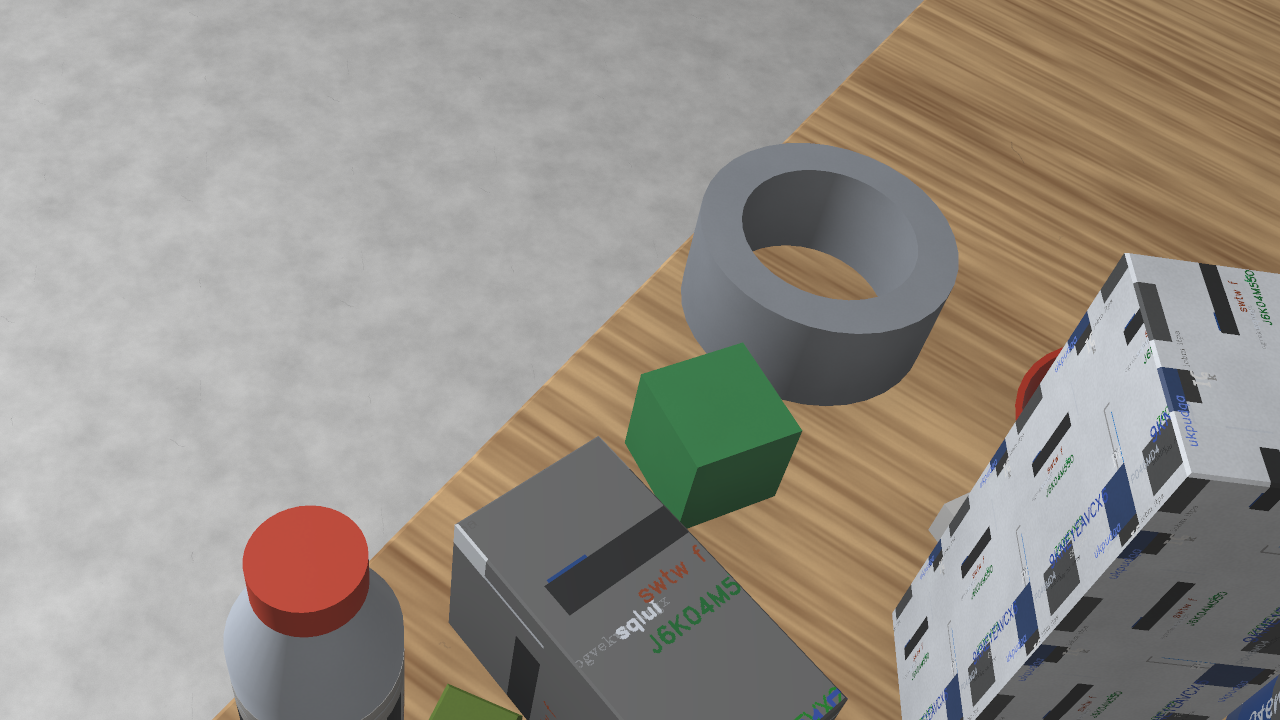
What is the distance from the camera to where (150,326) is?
4.952 ft

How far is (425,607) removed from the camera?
0.447 m

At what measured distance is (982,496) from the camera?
39.6 centimetres

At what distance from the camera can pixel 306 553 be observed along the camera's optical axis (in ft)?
1.014

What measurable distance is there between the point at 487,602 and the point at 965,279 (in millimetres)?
301

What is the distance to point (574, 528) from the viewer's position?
39.7cm

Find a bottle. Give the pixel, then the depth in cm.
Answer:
[314,624], 30.5 cm

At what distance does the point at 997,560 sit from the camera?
37.8 centimetres

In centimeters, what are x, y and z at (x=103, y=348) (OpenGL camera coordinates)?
(-63.2, 1.4, -148.0)

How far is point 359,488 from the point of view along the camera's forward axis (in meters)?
1.412

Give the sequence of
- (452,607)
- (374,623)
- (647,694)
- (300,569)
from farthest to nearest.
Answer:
(452,607) → (647,694) → (374,623) → (300,569)

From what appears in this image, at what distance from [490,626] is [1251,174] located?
1.633 ft

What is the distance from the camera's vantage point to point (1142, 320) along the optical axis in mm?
306

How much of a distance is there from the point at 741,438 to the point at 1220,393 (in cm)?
19.3

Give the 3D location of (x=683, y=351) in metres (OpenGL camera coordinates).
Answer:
(0.019, 0.004, -0.539)

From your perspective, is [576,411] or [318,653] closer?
[318,653]

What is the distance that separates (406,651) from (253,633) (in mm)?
124

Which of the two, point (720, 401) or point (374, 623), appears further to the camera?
point (720, 401)
